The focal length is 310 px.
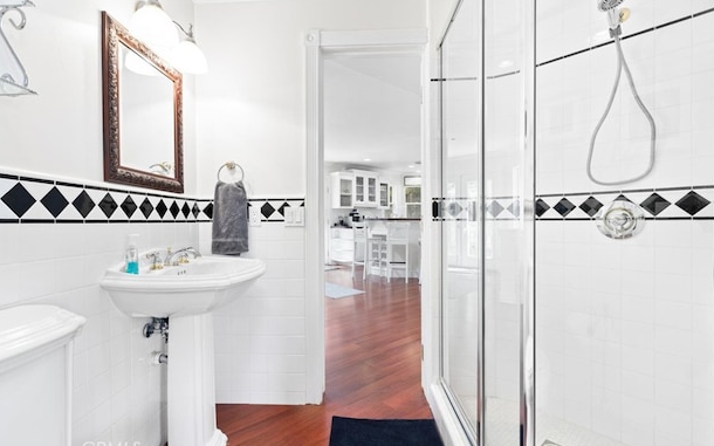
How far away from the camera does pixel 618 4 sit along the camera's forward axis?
4.42 feet

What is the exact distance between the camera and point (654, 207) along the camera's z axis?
1.29 metres

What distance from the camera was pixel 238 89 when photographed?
177cm

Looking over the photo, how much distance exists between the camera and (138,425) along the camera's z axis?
1294mm

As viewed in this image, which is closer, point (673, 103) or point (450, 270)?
point (673, 103)

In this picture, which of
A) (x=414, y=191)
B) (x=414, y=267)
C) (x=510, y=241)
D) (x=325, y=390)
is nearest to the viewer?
(x=510, y=241)

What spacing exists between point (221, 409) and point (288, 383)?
386 millimetres

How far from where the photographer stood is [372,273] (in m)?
5.83

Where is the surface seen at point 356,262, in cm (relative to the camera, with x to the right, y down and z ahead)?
(-2, 87, 676)

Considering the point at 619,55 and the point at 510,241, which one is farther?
the point at 619,55

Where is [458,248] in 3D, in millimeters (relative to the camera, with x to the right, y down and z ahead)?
(537, 138, 1648)

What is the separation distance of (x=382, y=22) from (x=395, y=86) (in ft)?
4.45

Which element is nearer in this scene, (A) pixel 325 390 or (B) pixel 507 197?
(B) pixel 507 197

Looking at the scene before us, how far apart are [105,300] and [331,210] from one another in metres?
6.20

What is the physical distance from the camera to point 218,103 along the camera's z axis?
1773 mm

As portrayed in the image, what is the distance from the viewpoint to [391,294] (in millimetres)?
4301

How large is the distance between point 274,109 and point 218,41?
0.51 m

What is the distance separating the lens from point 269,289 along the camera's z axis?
69.5 inches

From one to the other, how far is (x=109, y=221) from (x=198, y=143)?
0.78 meters

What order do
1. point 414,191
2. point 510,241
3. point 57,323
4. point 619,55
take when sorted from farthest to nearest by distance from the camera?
point 414,191
point 619,55
point 510,241
point 57,323

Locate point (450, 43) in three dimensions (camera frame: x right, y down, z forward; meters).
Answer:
(0.49, -0.95, 1.65)

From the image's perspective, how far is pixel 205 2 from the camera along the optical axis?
5.80 ft

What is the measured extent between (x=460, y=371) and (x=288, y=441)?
2.97 ft
